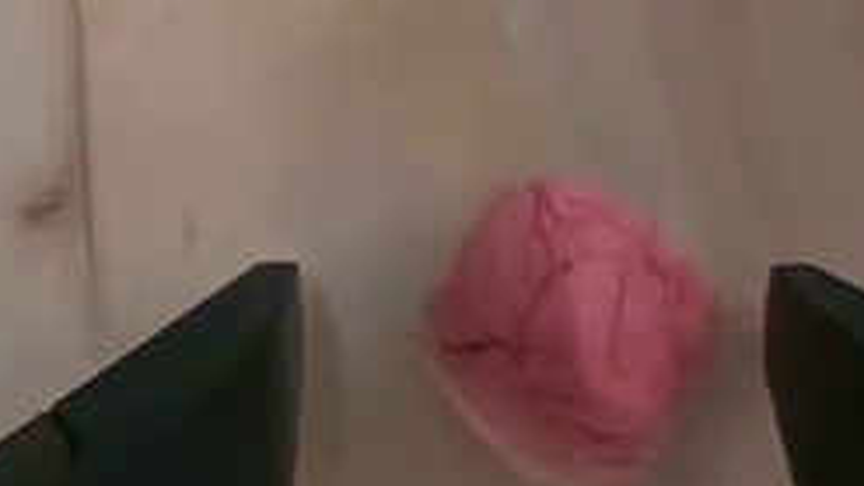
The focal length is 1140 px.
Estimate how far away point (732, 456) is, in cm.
11.2
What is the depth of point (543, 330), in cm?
9.4
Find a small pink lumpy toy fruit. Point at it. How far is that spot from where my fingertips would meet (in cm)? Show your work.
Where the fingertips would meet: at (569, 314), depth ~ 10.9 cm
Small pink lumpy toy fruit: at (564, 333), depth ~ 9.3 cm
Ahead = object depth - fingertip depth = 9.3 - 10.9 = -1.6 cm
Right of the fingertips ~ -0.2 cm
Down from the fingertips ~ -0.1 cm
Straight-line distance = sqrt(ahead**2 + right**2 + down**2) = sqrt((-1.6)**2 + (-0.2)**2 + (-0.1)**2) = 1.6 cm
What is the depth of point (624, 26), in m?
0.122
